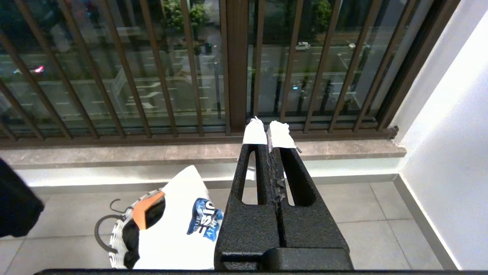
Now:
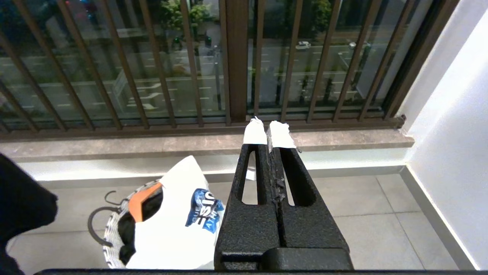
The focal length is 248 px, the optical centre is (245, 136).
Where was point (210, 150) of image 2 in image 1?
[211, 159]
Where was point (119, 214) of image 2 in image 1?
[123, 222]
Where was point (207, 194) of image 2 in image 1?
[208, 204]
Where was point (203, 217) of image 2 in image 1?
[204, 226]
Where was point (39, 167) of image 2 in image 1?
[45, 174]
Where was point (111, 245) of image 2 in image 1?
[116, 251]
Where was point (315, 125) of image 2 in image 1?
[311, 135]
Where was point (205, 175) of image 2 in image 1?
[205, 182]
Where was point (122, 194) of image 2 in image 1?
[127, 202]
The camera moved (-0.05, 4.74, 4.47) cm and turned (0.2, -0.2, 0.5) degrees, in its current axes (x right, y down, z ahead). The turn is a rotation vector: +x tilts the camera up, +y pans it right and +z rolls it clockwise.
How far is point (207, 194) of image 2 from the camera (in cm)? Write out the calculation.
Match in image 1: (208, 204)
Lens distortion: small
Without the rotation = (208, 204) rotated by (-0.2, 0.2, -0.5) degrees = (209, 205)
Shift in y = 205 - 194 = 11 px
Pixels from centre = 205 - 136 = 69 px
Depth = (focal length × move down - pixels from centre × move ahead) / shift = (248 × 4.74 - 69 × 4.47) / 11 = (1175.52 - 308.43) / 11 = 867.09 / 11 = 78.8 cm
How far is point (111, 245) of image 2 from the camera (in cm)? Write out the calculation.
Match in image 1: (116, 251)
Lens distortion: small
Without the rotation = (116, 251) rotated by (-0.2, 0.2, -0.5) degrees = (118, 253)
Shift in y = 253 - 245 = 8 px, too small to triangulate
Depth by eye ≈ 78.6 cm
